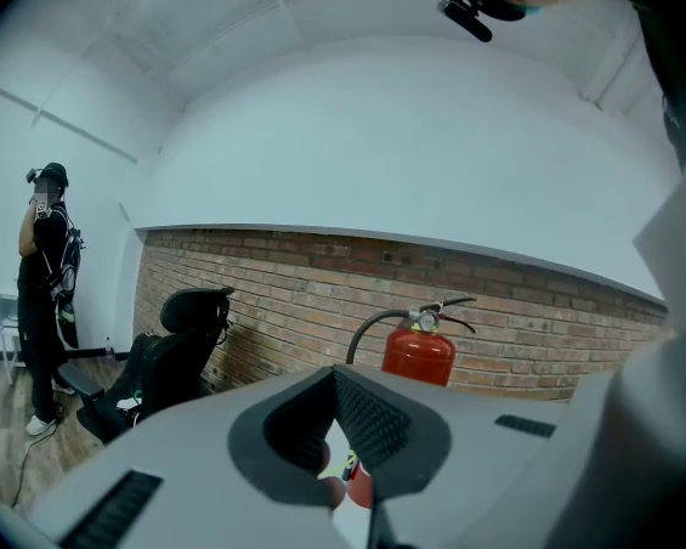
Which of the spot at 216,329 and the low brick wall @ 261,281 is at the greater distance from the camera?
low brick wall @ 261,281
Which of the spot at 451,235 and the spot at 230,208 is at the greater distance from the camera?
spot at 230,208
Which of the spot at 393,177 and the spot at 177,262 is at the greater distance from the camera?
spot at 177,262
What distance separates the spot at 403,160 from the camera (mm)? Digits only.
617
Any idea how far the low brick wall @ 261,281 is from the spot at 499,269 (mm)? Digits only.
1066
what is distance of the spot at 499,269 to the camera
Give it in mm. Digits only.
625
